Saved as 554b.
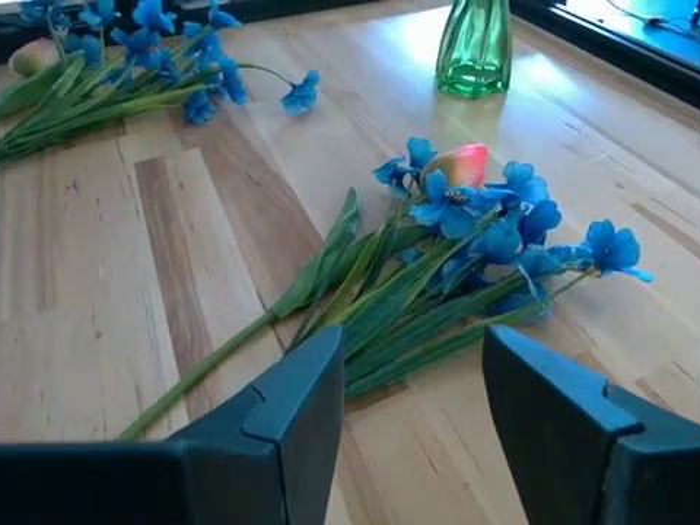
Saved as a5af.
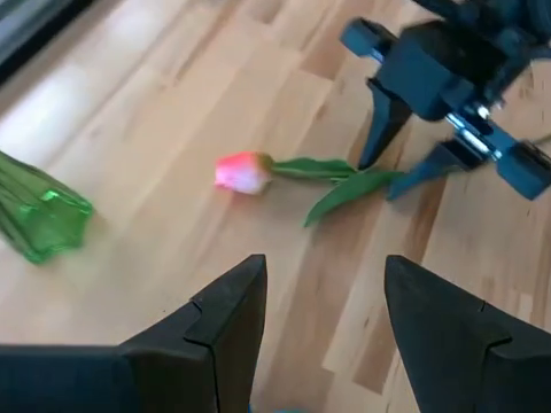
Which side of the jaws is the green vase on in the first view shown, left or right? right
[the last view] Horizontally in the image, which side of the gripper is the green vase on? left
